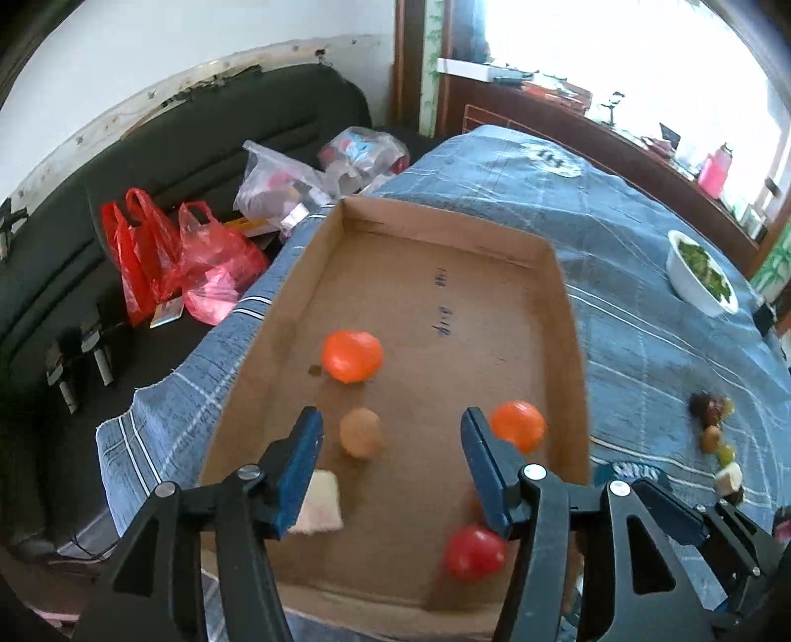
- With pixel rows counted downward from the top edge, which has the larger row number, the brown round fruit @ (361, 433) or the red fruit @ (473, 552)?
- the red fruit
- Drawing a vertical divider line midway between the pale block @ (320, 504) and the red fruit @ (473, 552), which side of it is the red fruit @ (473, 552) on, left or right?
- right
- Suppose this photo were printed on window glass so it reads correctly from indoors. Seen from indoors, is the red fruit @ (473, 552) to the right or left of the pale block @ (320, 504)?
- right
